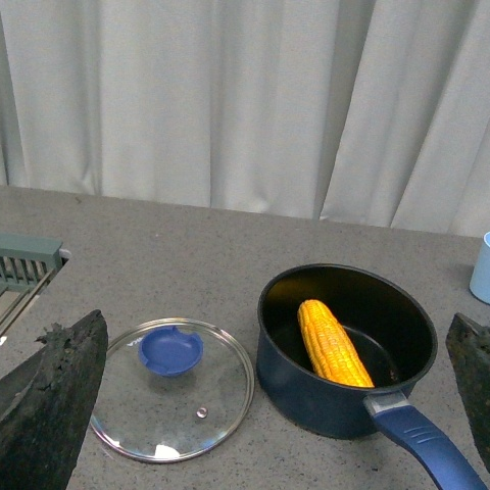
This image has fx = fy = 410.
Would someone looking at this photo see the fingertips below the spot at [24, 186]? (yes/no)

yes

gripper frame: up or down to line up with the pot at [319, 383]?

down

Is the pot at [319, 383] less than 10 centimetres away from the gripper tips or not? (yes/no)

no

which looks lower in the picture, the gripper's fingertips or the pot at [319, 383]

the pot at [319, 383]

